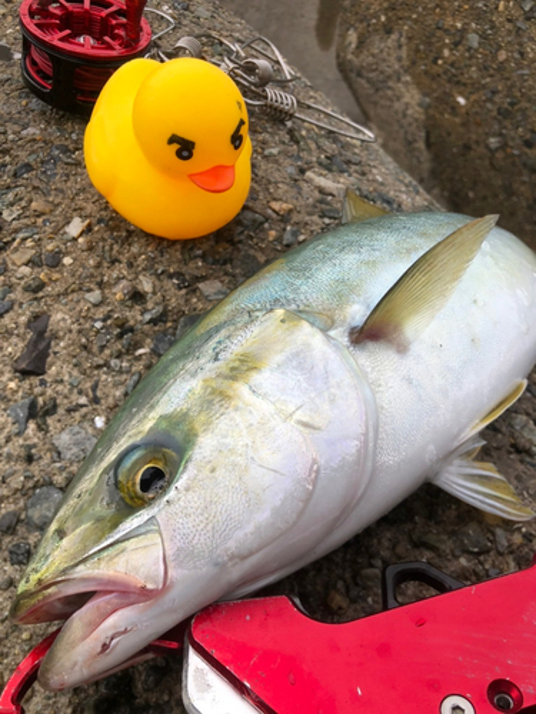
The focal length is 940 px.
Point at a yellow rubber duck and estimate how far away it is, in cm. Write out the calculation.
Pixel: (170, 146)
Edge pixels: (143, 59), (197, 236)
Size in pixels = √((197 - 143)² + (236 - 59)²) = 185 px
True size ≈ 7.7 cm
Distance = focal length × true size / size in pixels = 940 × 7.7 / 185 = 39.1 cm
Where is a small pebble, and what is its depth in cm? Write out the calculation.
Pixel: (43, 507)
Edge pixels: (30, 527), (55, 486)
Size in pixels = √((55 - 30)² + (527 - 486)²) = 48 px
True size ≈ 1.9 cm
Distance = focal length × true size / size in pixels = 940 × 1.9 / 48 = 37.2 cm
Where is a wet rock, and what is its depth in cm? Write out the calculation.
Pixel: (36, 349)
Edge pixels: (27, 373), (46, 314)
Size in pixels = √((46 - 27)² + (373 - 314)²) = 62 px
True size ≈ 2.7 cm
Distance = focal length × true size / size in pixels = 940 × 2.7 / 62 = 40.9 cm
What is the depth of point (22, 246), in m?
0.449
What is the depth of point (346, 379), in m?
0.322
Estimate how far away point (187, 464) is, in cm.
29.8
